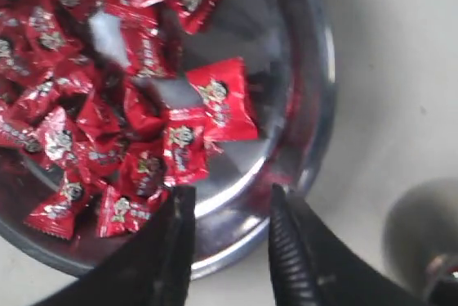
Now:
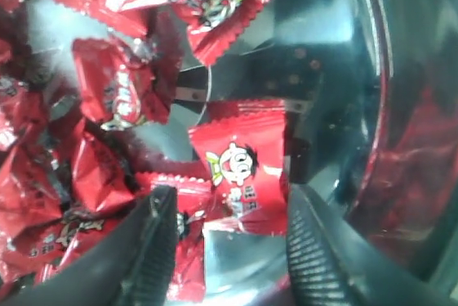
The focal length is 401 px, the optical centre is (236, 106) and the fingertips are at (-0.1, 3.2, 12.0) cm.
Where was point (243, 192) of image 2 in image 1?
[222, 108]
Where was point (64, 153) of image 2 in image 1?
[119, 99]
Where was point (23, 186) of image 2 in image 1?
[98, 112]
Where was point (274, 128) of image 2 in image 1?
[235, 69]
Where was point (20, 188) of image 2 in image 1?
[97, 113]
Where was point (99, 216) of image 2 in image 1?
[141, 137]
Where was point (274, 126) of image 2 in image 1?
[235, 68]
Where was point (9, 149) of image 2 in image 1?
[89, 92]
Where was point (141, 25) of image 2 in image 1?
[154, 20]
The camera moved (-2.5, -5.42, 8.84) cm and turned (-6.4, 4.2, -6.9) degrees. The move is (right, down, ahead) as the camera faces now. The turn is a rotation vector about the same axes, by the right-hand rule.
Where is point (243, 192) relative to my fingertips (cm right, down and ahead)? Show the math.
Same point in image 1: (222, 108)
Lens distortion: small
Corrected for the turn = (222, 108) rotated by (6.4, -4.2, 6.9) degrees = (195, 60)
Parallax in y = 60 - 192 = -132 px
Pixels from centre = 60 - 106 = -46 px
Depth = (focal length * move down - pixels from centre * move ahead) / parallax = (401 * (-5.42) - (-46) * 8.84) / (-132) = (-2173.42 - (-406.64)) / (-132) = -1766.78 / (-132) = 13.4 cm
Right of the camera = (x - centre x) * depth / focal length = (243 - 236) * 13.4 / 401 = 0.2 cm
Down from the camera = (y - centre y) * depth / focal length = (192 - 106) * 13.4 / 401 = 2.9 cm
From the fingertips = (right, down, depth) - fingertips = (0.2, 2.9, 13.4) - (-0.1, 3.2, 12.0) = (0.3, -0.3, 1.4) cm
Between the fingers? maybe
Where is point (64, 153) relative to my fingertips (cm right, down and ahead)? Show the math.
Same point in image 1: (119, 99)
Lens distortion: small
Corrected for the turn = (119, 99) rotated by (6.4, -4.2, 6.9) degrees = (89, 37)
Parallax in y = 37 - 153 = -116 px
Pixels from centre = 37 - 106 = -69 px
Depth = (focal length * move down - pixels from centre * move ahead) / parallax = (401 * (-5.42) - (-69) * 8.84) / (-116) = (-2173.42 - (-609.96)) / (-116) = -1563.46 / (-116) = 13.5 cm
Right of the camera = (x - centre x) * depth / focal length = (64 - 236) * 13.5 / 401 = -5.8 cm
Down from the camera = (y - centre y) * depth / focal length = (153 - 106) * 13.5 / 401 = 1.6 cm
From the fingertips = (right, down, depth) - fingertips = (-5.8, 1.6, 13.5) - (-0.1, 3.2, 12.0) = (-5.7, -1.6, 1.5) cm
Between the fingers? no
